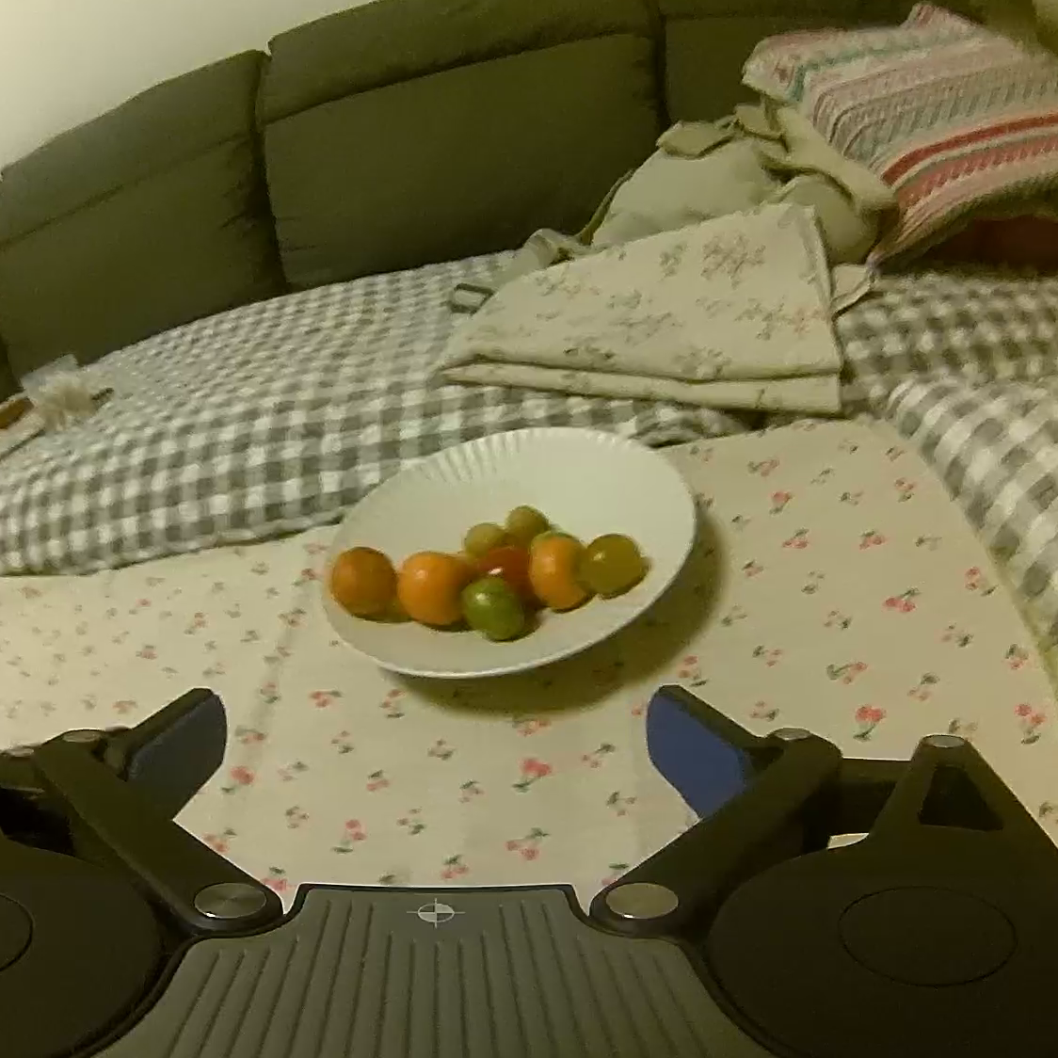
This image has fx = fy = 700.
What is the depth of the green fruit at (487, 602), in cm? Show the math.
Physical size ≈ 3.4 cm
Edge pixels: (472, 583), (514, 637)
Apparent size = √((514 − 472)² + (637 − 583)²) = 68 px
Depth = focal length × physical size / apparent size = 700 × 3.4 / 68 = 35.0 cm
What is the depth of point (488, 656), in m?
0.331
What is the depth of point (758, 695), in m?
0.296
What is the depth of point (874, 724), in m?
0.255
